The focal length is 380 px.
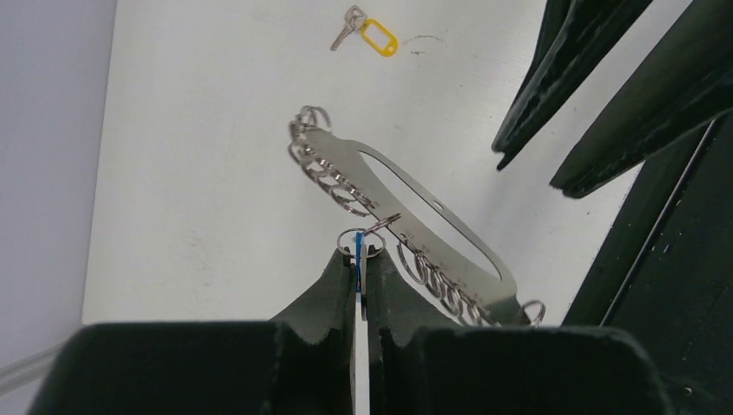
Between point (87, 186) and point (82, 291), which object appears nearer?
point (87, 186)

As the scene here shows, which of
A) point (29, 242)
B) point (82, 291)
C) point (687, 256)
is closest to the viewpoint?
point (687, 256)

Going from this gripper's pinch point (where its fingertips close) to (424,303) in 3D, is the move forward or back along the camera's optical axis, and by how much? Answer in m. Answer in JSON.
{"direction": "back", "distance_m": 0.062}

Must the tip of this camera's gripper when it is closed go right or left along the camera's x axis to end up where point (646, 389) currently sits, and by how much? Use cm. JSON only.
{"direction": "right", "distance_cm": 2.4}

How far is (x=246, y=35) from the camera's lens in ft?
1.532

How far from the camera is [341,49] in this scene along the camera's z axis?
421mm

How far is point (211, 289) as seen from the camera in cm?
56.2

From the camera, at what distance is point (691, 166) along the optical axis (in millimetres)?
319

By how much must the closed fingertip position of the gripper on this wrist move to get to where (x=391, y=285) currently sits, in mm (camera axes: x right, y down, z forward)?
(7, 1, -50)

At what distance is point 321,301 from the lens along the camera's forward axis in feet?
0.288

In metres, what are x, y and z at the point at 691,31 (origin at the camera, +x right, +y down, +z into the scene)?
(0.071, -0.040, 0.082)

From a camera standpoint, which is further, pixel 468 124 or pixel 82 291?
pixel 82 291

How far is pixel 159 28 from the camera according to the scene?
520mm

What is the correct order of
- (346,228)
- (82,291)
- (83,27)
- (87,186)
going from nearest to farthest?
1. (346,228)
2. (83,27)
3. (87,186)
4. (82,291)

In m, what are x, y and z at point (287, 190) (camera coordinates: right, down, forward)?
(-0.107, -0.026, 0.481)

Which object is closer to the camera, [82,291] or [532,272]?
[532,272]

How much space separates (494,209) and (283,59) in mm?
303

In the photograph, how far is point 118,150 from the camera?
59.4 cm

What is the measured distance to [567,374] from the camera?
0.098 feet

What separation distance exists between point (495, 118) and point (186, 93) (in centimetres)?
41.7

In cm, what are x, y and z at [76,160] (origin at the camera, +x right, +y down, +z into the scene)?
(-45.8, -7.9, 57.5)

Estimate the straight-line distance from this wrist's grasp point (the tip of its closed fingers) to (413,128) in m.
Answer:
0.281

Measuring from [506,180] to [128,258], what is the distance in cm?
61.2

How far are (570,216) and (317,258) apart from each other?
0.958ft

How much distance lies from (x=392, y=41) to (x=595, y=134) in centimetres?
34.1

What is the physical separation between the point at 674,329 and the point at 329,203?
37.0 centimetres

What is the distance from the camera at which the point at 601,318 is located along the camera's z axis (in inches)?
14.32
